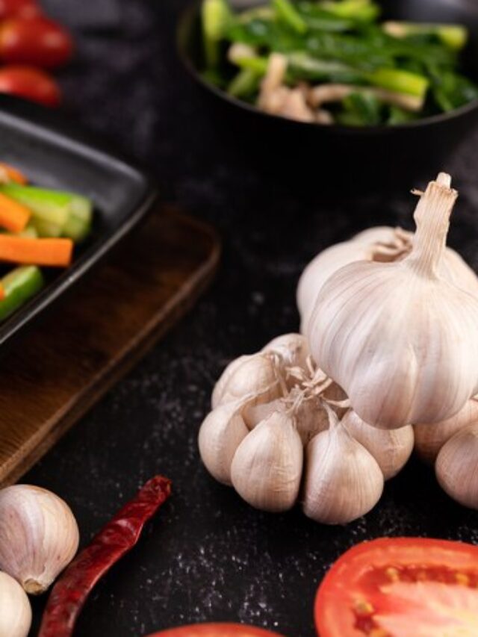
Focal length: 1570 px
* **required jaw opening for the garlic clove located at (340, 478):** 0.9 inches
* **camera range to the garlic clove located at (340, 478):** 17.2 inches
